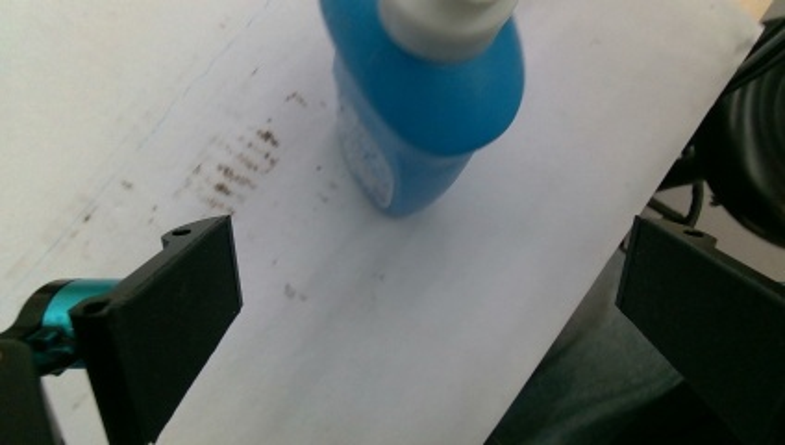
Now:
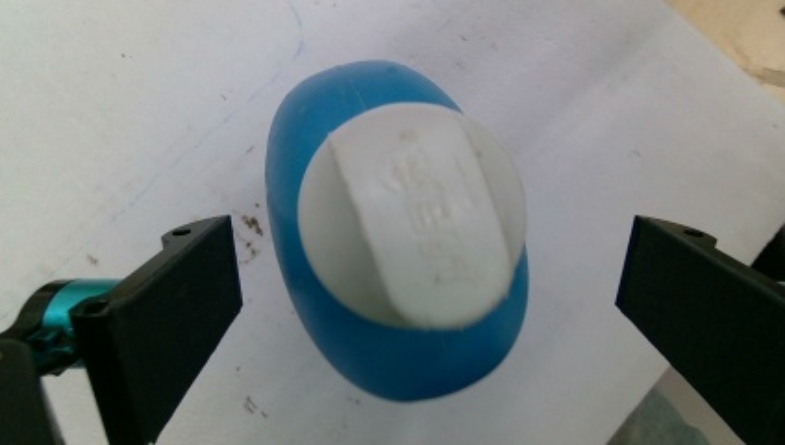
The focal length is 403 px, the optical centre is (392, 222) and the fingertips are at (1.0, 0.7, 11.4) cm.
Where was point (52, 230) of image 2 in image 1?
[84, 163]
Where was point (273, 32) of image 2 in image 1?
out of view
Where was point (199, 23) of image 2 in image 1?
out of view
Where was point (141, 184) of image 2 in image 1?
[159, 112]
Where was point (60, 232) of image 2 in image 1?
[92, 164]
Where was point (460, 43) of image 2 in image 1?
out of view
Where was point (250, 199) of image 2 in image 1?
[263, 115]
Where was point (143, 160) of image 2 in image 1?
[157, 90]
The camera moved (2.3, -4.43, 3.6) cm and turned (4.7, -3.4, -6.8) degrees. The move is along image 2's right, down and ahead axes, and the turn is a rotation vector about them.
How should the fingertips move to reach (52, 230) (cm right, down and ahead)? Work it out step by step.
In image 1: (84, 163)
Lens distortion: small
Corrected for the turn = (84, 163) rotated by (-4.7, 3.4, 6.8) degrees = (130, 165)
Shift in x = 130 − 52 = 78 px
Pixels from centre = 130 − 392 = -262 px
Depth = (focal length × move right − pixels from centre × move ahead) / shift = (403 × 2.3 − (-262) × 3.6) / 78 = (926.9 − (-943.2)) / 78 = 1870.1 / 78 = 24.0 cm
Right of the camera ≈ -20.5 cm
Down from the camera ≈ 0.5 cm
From the fingertips = (right, down, depth) − fingertips = (-20.5, 0.5, 24.0) − (1.0, 0.7, 11.4) = (-21.5, -0.2, 12.6) cm
Between the fingers? no
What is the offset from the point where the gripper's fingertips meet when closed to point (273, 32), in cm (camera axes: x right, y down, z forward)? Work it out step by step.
In image 1: out of view, so can't triangulate
Estimated depth ≈ 26.7 cm
Right of the camera ≈ -8.0 cm
Down from the camera ≈ -12.7 cm
From the fingertips = (right, down, depth) − fingertips = (-8.0, -12.7, 26.7) − (1.0, 0.7, 11.4) = (-9.0, -13.4, 15.3) cm
Between the fingers? no
